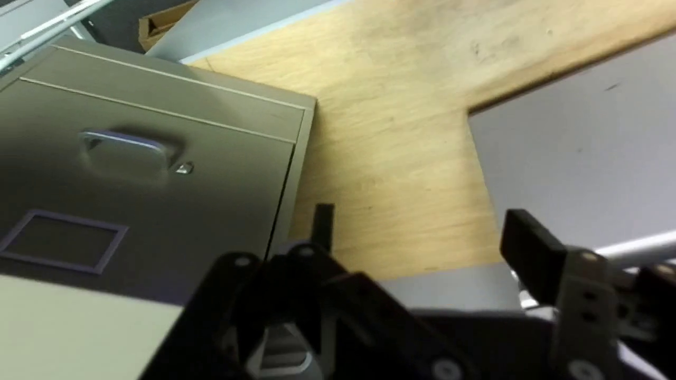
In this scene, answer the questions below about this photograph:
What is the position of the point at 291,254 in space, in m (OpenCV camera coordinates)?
(-0.015, 0.020, 0.120)

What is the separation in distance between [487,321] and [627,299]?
0.165 ft

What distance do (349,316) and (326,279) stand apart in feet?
0.058

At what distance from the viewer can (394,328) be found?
0.081m

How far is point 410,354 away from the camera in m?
0.072

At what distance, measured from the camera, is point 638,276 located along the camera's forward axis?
114 millimetres

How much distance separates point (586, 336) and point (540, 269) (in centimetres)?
5.6

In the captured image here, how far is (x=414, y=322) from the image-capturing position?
0.083m

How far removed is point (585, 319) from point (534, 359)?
0.015 metres

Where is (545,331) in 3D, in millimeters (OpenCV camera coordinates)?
(48, 32, 90)

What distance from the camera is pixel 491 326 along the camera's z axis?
92 millimetres

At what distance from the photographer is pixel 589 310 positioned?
0.088 meters

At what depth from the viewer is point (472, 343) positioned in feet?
0.282

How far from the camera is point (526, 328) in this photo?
0.092 meters

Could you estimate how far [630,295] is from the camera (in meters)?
0.112

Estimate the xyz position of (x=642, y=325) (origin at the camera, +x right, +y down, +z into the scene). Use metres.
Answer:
(0.088, 0.039, 0.113)

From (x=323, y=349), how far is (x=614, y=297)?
0.073 meters

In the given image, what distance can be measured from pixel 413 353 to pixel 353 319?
0.69 inches
